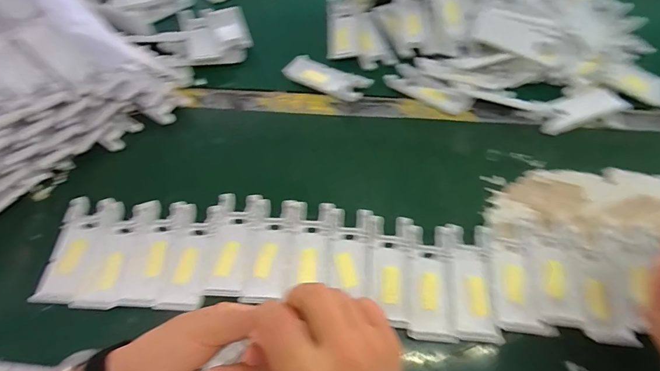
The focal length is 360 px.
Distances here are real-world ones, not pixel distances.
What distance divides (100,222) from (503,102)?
18.96 inches

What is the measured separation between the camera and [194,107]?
0.463 metres

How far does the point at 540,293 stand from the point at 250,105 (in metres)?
0.387

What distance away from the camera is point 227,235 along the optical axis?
382 millimetres

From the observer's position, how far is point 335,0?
0.534 m

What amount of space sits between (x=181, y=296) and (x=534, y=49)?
19.45 inches

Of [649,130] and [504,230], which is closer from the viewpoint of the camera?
[504,230]

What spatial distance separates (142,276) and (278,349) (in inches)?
8.65

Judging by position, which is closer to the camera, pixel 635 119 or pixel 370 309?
pixel 370 309

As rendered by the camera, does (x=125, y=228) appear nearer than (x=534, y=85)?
Yes

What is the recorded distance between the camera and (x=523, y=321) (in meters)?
0.316

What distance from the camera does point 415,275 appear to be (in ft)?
1.128

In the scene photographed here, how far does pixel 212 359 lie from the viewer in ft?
0.887

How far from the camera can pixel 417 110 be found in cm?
45.1

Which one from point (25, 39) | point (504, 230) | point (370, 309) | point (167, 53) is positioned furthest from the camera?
point (167, 53)

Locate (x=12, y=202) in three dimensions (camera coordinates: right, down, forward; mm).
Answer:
(-349, 19, 410)

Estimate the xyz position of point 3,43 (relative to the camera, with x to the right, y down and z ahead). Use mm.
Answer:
(-354, -154, 408)

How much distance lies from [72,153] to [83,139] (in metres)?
0.020

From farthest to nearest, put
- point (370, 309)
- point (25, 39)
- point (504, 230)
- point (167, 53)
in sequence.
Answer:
point (167, 53) → point (25, 39) → point (504, 230) → point (370, 309)

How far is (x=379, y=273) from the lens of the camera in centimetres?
34.8

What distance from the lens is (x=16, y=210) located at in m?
0.411

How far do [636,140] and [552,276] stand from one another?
0.724ft

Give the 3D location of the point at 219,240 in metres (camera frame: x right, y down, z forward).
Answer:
(-0.114, 0.057, 0.380)
